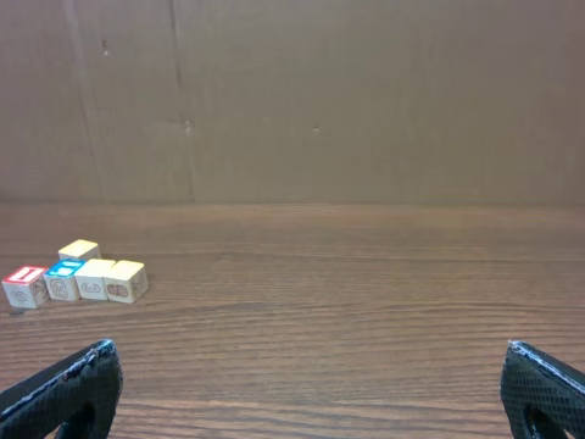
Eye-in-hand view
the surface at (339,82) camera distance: 56.0 centimetres
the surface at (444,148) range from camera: 59.9 centimetres
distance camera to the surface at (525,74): 55.0 centimetres
